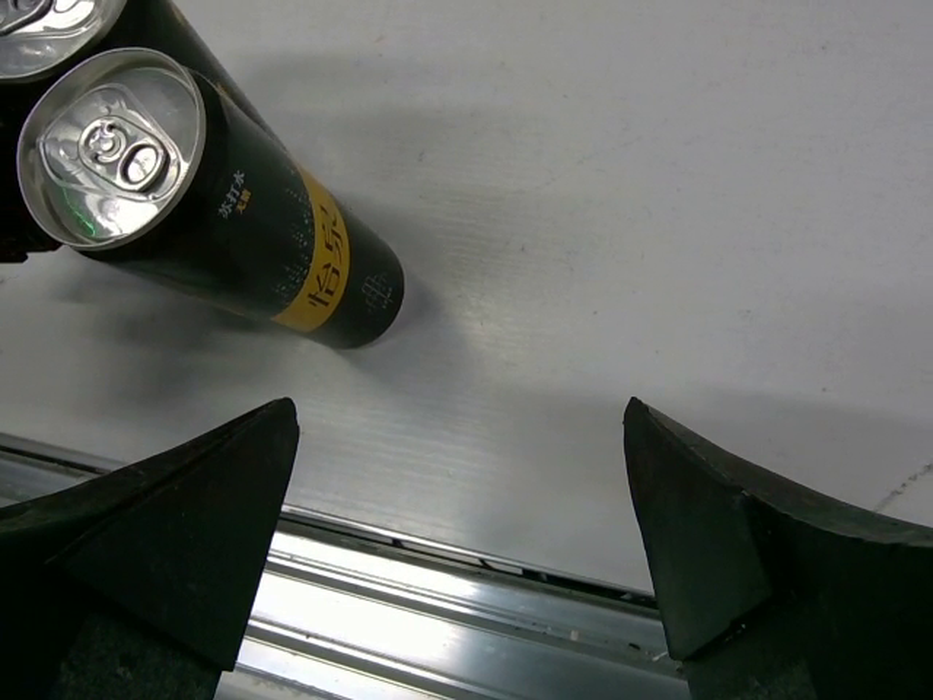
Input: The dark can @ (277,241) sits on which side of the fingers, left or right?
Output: The dark can @ (277,241)? left.
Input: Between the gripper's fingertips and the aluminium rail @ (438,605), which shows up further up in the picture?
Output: In the picture, the gripper's fingertips appear further up.
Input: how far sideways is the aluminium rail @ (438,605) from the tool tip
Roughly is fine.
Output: Approximately 12 mm left.
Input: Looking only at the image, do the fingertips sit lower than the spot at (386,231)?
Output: Yes.
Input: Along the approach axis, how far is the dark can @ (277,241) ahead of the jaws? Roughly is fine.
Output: The dark can @ (277,241): 51 mm.
